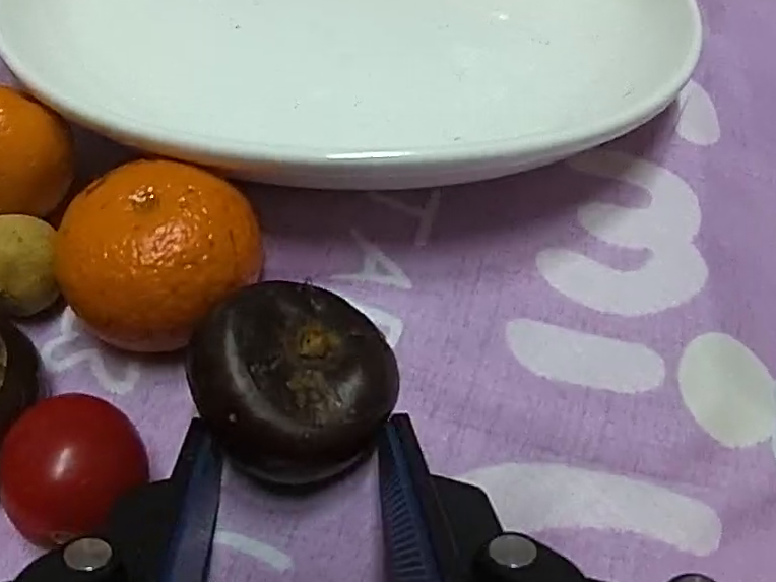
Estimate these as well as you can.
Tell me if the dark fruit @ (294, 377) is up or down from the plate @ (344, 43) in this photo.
Down.

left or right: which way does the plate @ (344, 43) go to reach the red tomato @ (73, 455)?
Left.

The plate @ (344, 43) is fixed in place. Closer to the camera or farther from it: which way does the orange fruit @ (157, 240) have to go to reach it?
Farther.

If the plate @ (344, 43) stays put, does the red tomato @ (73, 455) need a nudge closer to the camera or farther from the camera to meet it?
Farther.

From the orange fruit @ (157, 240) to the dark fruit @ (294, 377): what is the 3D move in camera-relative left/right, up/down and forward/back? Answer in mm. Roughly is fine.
Right by 27 millimetres; down by 25 millimetres; back by 11 millimetres.

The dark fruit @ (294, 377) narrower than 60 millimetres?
Yes.

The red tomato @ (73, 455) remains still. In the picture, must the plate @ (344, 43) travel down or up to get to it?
Down.

